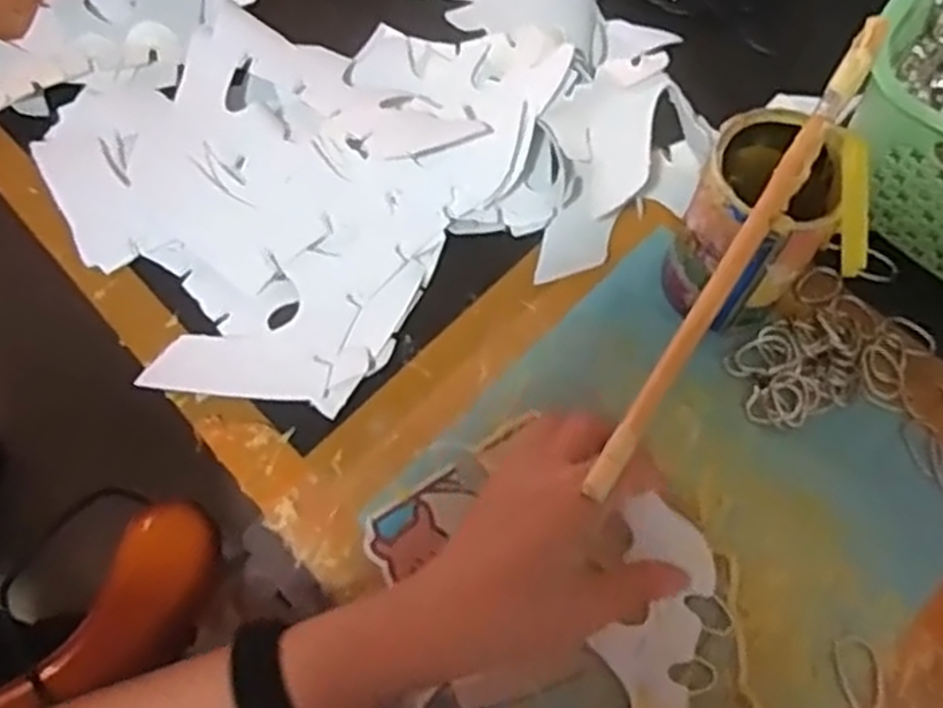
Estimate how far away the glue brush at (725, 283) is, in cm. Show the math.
Edge pixels: (886, 18), (591, 496)
Physical span parallel to the image plane ≈ 23.8 cm
Span in pixels = √((886 - 591)² + (496 - 18)²) = 562 px
Focal length ≈ 870 px
Depth = focal length × physical span / span in pixels = 870 × 23.8 / 562 = 36.8 cm
